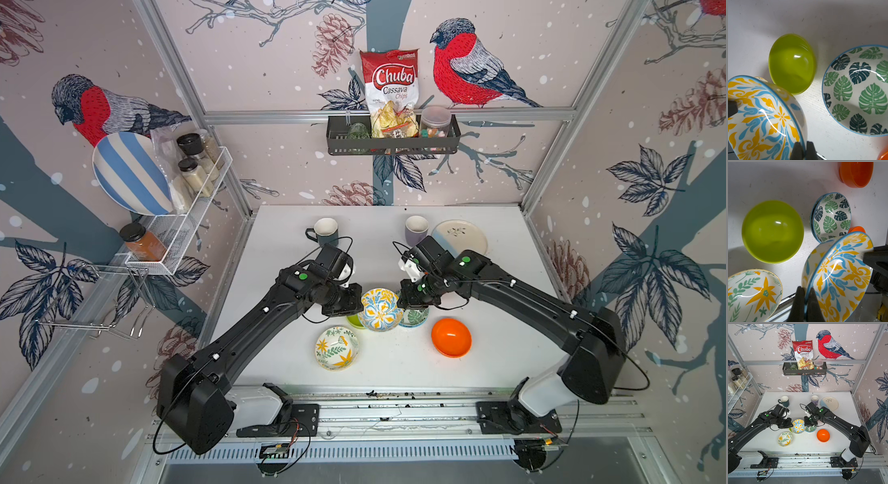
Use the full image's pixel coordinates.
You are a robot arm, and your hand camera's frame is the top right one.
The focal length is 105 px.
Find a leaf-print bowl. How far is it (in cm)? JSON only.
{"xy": [873, 90], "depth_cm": 17.9}
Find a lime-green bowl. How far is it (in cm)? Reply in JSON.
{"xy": [791, 62], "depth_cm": 24.3}
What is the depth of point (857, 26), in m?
0.190
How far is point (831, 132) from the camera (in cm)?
25.1
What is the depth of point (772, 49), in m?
0.214
